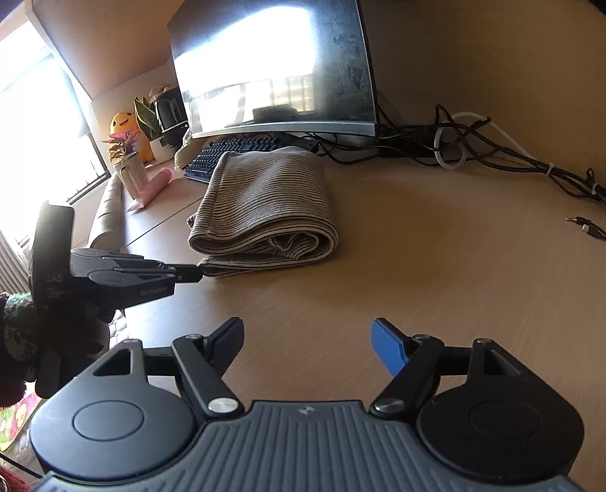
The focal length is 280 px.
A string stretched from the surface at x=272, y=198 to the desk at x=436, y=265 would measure 16.9 cm.
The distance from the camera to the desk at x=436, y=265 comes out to 23.4 cm.
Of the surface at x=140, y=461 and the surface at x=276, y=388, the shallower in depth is the surface at x=140, y=461.
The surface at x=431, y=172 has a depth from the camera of 36.7 cm.
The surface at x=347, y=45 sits 23.8 cm from the camera.
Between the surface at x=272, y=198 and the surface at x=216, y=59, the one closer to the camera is the surface at x=272, y=198.
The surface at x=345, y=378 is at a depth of 17.7 cm.
